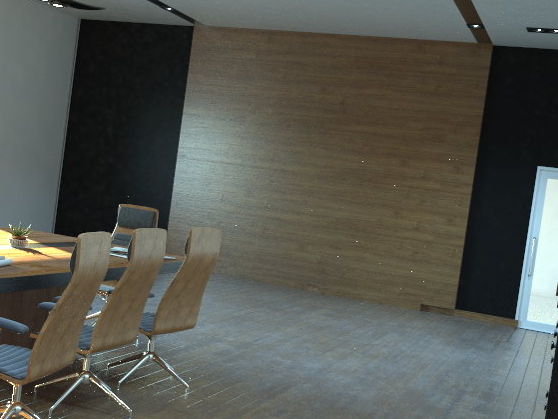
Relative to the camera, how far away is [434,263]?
40.4ft

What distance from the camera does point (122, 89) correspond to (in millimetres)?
13994

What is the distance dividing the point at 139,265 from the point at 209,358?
2326 mm

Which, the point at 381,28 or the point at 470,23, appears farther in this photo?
the point at 381,28

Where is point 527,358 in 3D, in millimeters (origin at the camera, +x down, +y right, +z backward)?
(1571, 2615, -9540)

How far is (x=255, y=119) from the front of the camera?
1317 centimetres

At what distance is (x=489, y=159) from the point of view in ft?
40.0

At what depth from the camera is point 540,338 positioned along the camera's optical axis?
37.0 ft

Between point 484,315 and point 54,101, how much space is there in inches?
287

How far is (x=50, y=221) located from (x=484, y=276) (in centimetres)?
688

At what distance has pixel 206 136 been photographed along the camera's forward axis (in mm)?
13416

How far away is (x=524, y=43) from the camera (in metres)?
11.8

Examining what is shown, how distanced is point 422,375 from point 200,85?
703 cm

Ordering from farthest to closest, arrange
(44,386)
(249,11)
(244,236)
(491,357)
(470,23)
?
(244,236)
(249,11)
(470,23)
(491,357)
(44,386)

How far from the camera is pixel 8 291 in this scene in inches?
181

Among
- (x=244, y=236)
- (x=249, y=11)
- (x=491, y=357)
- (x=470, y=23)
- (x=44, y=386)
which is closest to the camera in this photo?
(x=44, y=386)

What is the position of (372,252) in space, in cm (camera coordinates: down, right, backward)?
(60, 131, -1258)

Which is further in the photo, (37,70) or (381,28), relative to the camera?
(37,70)

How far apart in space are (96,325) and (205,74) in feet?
29.3

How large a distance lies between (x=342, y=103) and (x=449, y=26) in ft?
6.75

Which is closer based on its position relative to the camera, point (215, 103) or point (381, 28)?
point (381, 28)

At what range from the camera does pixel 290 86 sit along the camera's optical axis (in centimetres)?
1300

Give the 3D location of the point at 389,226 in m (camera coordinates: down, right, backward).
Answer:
(0.24, 1.54, -12.51)
